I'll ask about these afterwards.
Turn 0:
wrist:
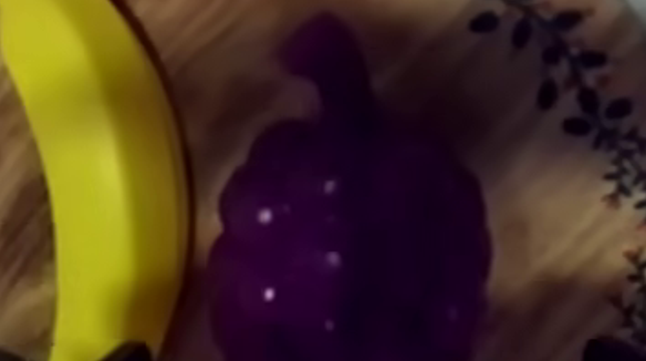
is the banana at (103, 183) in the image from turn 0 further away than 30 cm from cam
no

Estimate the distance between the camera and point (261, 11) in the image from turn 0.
about 18.7 cm

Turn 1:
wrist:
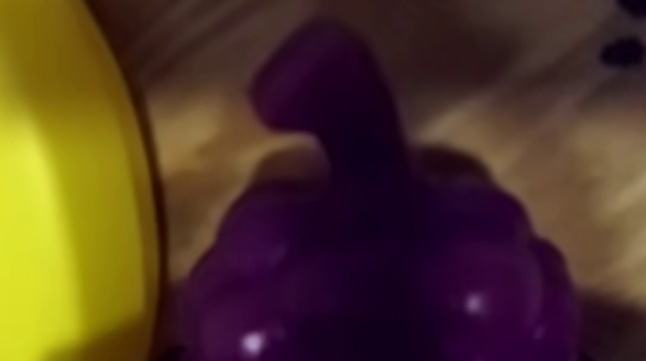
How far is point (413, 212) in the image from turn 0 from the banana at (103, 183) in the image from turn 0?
about 8.0 cm

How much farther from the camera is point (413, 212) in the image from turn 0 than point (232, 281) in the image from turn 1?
4.7 cm

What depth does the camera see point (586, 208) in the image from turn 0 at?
about 18.0 cm

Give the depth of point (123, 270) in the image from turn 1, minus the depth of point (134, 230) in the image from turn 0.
-5.6 cm

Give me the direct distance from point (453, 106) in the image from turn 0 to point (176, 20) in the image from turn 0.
about 8.0 cm

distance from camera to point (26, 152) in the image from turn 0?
about 21.6 cm

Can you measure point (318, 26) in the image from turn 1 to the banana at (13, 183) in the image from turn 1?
about 5.9 cm

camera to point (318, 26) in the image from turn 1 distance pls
about 12.3 cm

